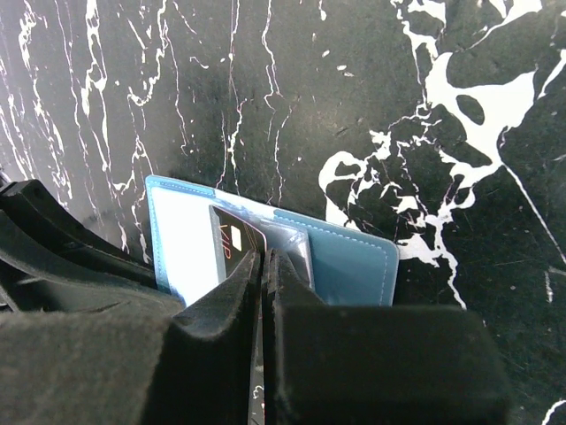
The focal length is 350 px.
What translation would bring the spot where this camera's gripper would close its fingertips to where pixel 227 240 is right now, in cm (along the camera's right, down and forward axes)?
(-2.1, -0.4, 3.2)

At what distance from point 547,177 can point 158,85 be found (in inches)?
6.94

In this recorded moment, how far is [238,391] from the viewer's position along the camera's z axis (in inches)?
2.97

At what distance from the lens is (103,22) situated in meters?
0.20

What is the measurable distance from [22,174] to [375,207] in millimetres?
502

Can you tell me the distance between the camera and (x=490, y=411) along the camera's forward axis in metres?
0.03

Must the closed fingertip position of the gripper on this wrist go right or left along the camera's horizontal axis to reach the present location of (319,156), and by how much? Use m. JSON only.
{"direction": "right", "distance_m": 0.022}

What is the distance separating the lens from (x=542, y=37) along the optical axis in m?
0.08

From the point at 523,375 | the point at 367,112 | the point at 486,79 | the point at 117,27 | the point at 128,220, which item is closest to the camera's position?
the point at 523,375

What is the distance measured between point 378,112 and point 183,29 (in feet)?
0.34

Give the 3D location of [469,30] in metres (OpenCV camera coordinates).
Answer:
(0.048, -0.048, 0.089)

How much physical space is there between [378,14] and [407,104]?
27mm

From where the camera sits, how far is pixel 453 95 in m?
0.10

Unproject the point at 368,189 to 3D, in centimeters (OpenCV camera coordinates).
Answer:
(3.0, -1.0, 12.5)

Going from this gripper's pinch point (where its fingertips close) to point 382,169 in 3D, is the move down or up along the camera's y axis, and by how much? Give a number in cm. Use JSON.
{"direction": "up", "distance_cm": 3.2}

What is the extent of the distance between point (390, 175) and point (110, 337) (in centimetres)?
10.3

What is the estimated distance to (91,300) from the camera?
20.8 centimetres

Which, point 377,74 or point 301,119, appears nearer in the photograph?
point 377,74

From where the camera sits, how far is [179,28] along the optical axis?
0.524 feet

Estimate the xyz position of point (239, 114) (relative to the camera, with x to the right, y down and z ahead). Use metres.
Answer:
(-0.020, -0.045, 0.154)

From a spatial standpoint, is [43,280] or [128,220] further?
[128,220]

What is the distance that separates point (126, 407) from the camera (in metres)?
0.03

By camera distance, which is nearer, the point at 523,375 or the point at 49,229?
the point at 523,375

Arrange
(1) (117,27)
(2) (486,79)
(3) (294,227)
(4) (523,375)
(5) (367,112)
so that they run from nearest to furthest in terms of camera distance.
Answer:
(4) (523,375) → (2) (486,79) → (5) (367,112) → (3) (294,227) → (1) (117,27)

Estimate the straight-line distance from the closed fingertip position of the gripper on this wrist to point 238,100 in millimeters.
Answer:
68

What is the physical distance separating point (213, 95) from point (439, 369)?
15.4cm

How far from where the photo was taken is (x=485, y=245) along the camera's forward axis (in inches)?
4.12
